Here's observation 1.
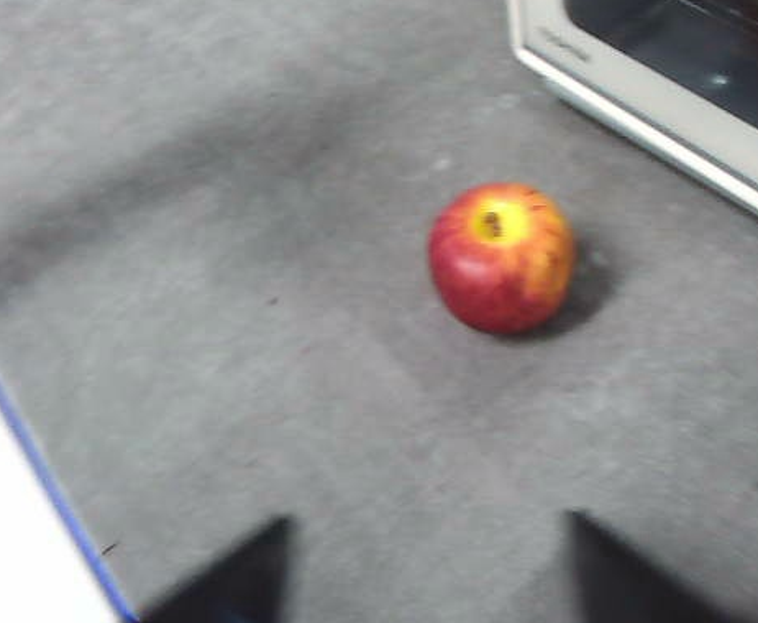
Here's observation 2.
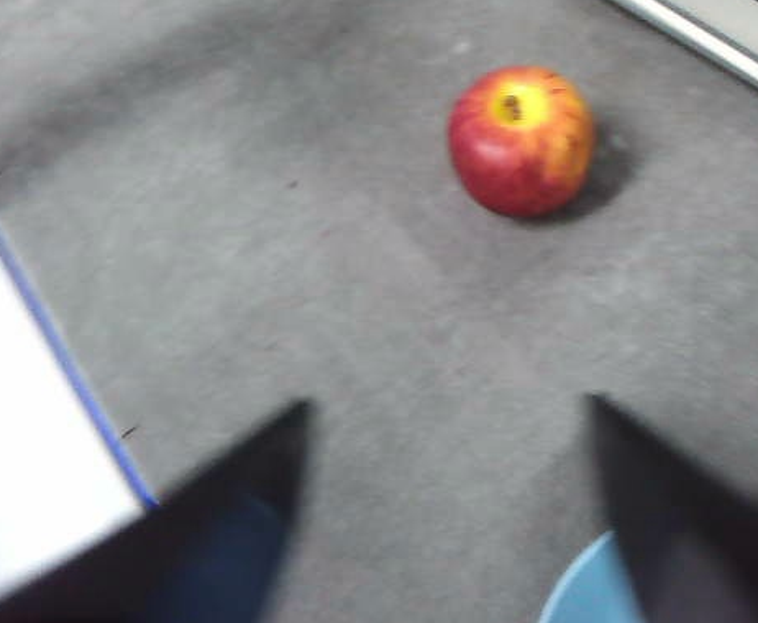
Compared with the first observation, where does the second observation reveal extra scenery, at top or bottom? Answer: bottom
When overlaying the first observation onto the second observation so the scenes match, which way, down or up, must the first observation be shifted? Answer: up
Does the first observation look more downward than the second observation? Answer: no
